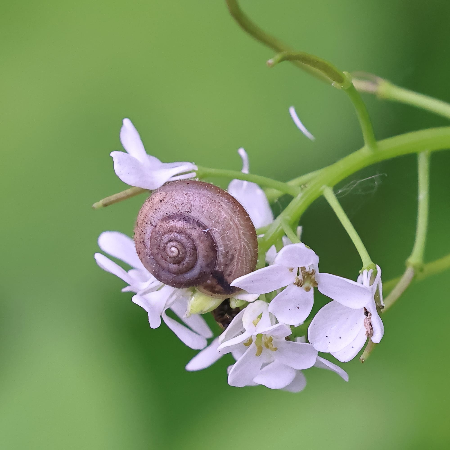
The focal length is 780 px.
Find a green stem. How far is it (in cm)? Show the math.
Location: (421, 211)
Edge pixels: (417, 270), (426, 151)
Size in pixels = √((426 - 417)² + (270 - 151)²) = 119 px
Real size ≈ 1.2 cm
Distance = focal length · real size / size in pixels = 780 · 1.2 / 119 = 7.9 cm
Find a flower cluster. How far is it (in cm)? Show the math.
Location: (259, 297)
Edge pixels: (115, 171), (351, 358)
Size in pixels = √((351 - 115)² + (358 - 171)²) = 301 px
Real size ≈ 2.7 cm
Distance = focal length · real size / size in pixels = 780 · 2.7 / 301 = 7.0 cm
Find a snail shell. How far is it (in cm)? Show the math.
Location: (195, 237)
Edge pixels: (140, 208), (254, 268)
Size in pixels = √((254 - 140)² + (268 - 208)²) = 129 px
Real size ≈ 1.1 cm
Distance = focal length · real size / size in pixels = 780 · 1.1 / 129 = 6.7 cm
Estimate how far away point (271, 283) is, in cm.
6.5
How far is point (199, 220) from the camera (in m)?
0.065
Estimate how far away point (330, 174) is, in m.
0.074
